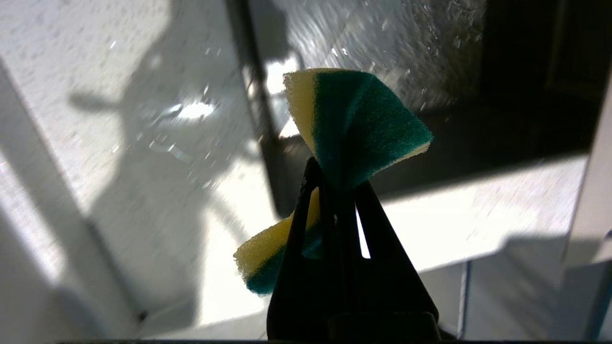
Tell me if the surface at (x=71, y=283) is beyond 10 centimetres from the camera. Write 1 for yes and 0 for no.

1

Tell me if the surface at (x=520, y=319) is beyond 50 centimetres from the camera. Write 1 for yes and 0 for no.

1

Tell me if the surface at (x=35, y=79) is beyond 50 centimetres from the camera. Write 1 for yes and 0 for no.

0

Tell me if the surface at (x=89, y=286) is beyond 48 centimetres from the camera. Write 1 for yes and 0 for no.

0

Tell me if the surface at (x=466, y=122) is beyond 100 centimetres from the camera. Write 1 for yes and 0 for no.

0

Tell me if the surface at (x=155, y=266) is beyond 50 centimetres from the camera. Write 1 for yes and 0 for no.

0

